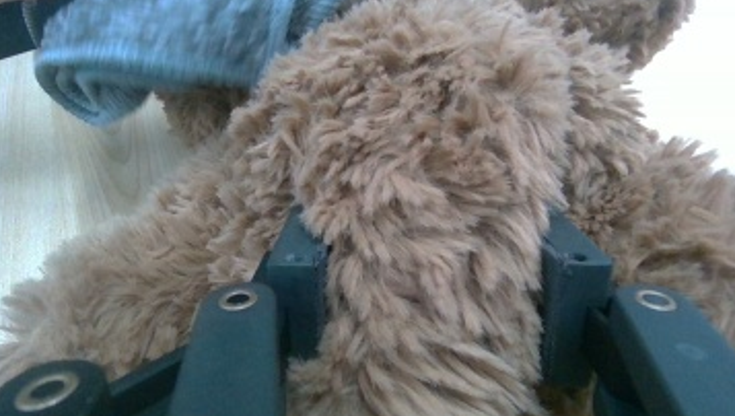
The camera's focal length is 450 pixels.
depth reading for the spot at pixel (600, 174)	9.3 cm
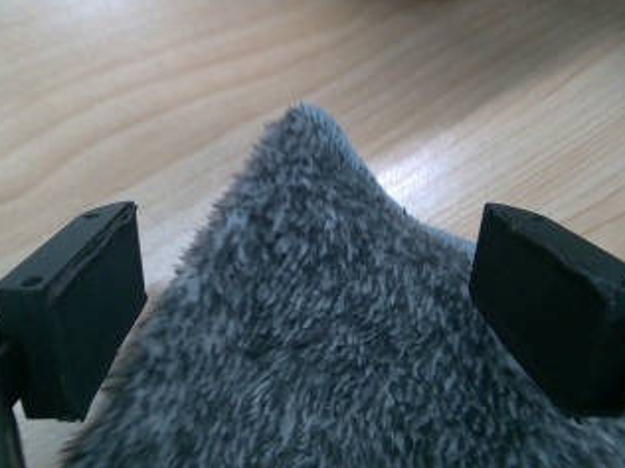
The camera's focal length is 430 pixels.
depth reading for the fuzzy grey cloth at (327, 322)	8.9 cm
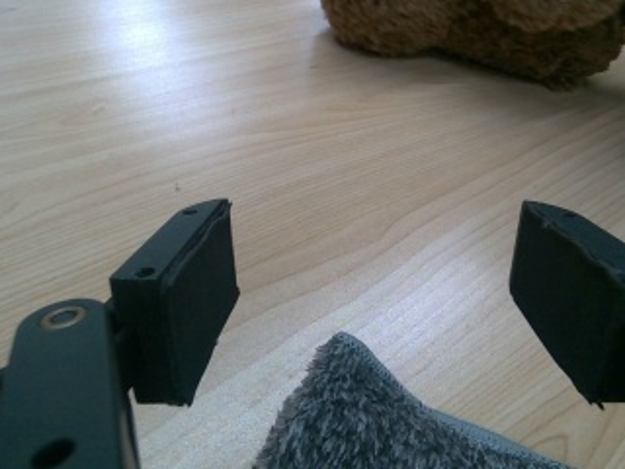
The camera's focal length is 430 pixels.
depth reading for the bear at (481, 30)	33.8 cm
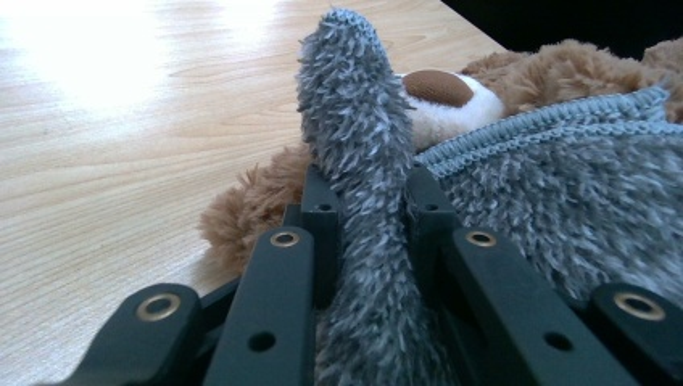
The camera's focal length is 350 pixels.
depth reading for the cloth at (363, 200)	9.2 cm
